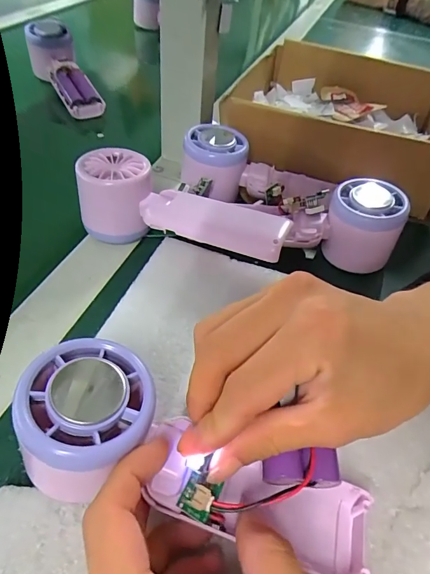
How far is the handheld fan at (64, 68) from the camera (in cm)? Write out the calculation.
Edge pixels: (34, 20), (84, 120)
True size ≈ 13.6 cm
Size in the image = √((84 - 34)² + (120 - 20)²) = 112 px
Focal length ≈ 400 px
Distance = focal length × true size / size in the image = 400 × 13.6 / 112 = 48.6 cm
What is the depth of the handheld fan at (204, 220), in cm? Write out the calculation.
Edge pixels: (77, 194), (288, 219)
True size ≈ 15.9 cm
Size in the image = √((288 - 77)² + (219 - 194)²) = 212 px
Distance = focal length × true size / size in the image = 400 × 15.9 / 212 = 30.0 cm
